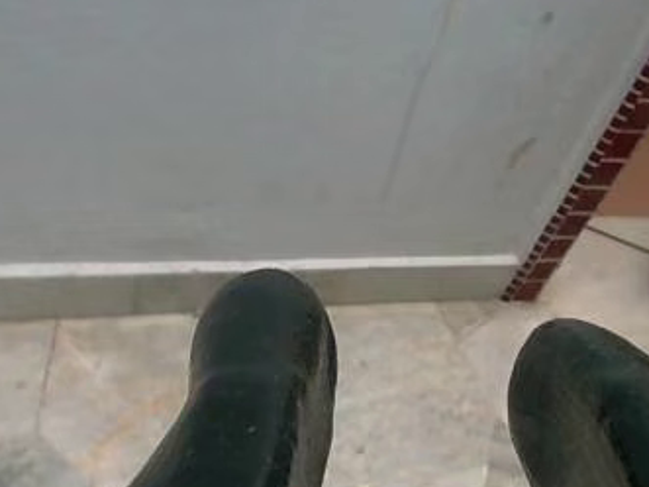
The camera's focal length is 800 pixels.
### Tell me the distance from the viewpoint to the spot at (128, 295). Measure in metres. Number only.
1.014

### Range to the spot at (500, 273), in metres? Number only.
1.212

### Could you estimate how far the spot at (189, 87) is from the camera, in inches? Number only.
33.3

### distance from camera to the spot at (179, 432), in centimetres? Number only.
6.8

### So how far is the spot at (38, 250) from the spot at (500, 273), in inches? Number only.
26.0

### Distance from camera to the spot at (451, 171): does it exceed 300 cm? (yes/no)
No.

